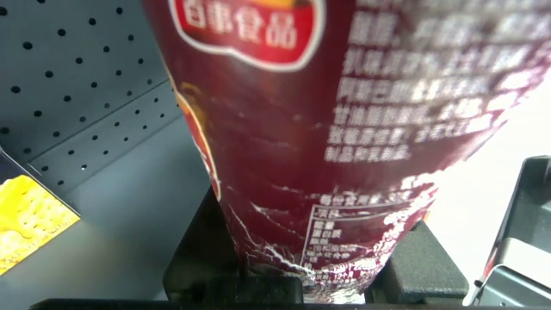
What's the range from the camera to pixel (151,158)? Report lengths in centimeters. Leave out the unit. 30.2
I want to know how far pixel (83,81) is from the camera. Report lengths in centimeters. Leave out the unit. 24.6
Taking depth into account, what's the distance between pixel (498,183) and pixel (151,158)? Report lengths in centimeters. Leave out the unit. 53.7
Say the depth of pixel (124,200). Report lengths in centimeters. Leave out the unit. 26.7
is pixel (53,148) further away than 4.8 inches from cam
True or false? True
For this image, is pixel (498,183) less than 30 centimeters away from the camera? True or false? False
